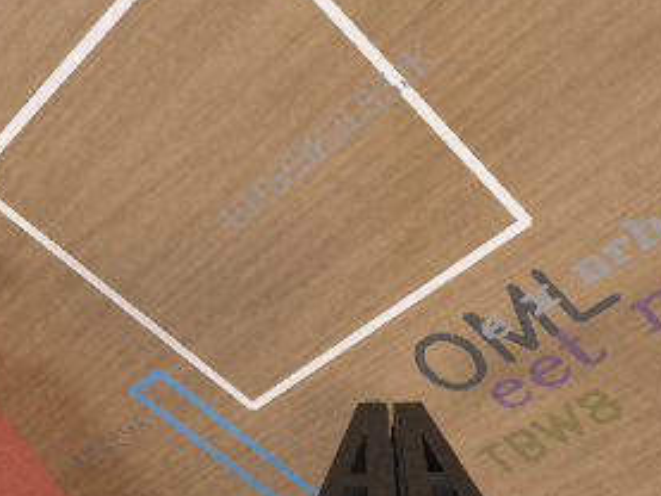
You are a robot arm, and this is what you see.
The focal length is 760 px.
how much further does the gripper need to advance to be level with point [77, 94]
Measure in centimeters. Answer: 1.7 centimetres ahead.
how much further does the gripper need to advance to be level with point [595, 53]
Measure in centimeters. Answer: 0.6 centimetres ahead.
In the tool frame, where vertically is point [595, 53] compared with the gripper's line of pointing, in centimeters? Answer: 6.9 centimetres up.
